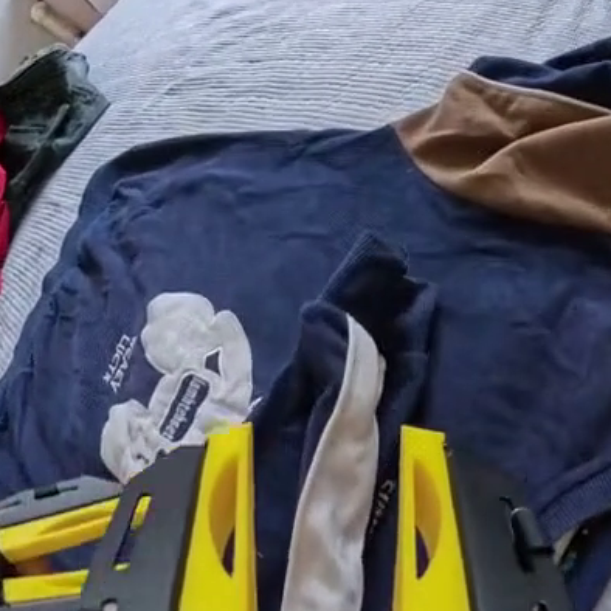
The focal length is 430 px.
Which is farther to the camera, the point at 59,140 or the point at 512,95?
the point at 59,140

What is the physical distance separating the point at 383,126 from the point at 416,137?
0.032m

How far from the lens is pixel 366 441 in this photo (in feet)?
0.700

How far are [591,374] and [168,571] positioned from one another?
22.8 centimetres

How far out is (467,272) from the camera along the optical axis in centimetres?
26.7

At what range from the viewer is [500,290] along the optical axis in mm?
252

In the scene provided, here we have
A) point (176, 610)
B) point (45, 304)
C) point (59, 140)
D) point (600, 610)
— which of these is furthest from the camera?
point (59, 140)

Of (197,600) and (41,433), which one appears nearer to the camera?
(197,600)

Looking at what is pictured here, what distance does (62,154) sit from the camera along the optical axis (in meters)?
0.643

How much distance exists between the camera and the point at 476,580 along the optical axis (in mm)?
62

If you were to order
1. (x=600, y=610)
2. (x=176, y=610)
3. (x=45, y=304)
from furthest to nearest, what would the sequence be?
(x=45, y=304) → (x=600, y=610) → (x=176, y=610)

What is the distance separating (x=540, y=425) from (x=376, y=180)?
8.34 inches

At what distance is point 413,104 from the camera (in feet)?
1.197

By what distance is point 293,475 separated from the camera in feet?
0.763

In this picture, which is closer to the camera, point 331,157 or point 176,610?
point 176,610

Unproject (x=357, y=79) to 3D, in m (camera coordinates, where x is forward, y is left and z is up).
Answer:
(0.413, -0.048, 0.227)

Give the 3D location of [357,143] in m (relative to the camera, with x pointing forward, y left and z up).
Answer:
(0.348, -0.040, 0.133)

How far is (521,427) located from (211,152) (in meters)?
0.375

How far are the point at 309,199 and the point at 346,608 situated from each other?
0.954 feet

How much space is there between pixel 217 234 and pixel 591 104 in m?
0.302

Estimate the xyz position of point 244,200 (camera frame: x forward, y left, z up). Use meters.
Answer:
(0.380, 0.053, 0.092)

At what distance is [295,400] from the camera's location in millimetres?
247

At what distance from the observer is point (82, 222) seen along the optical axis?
47.5 cm
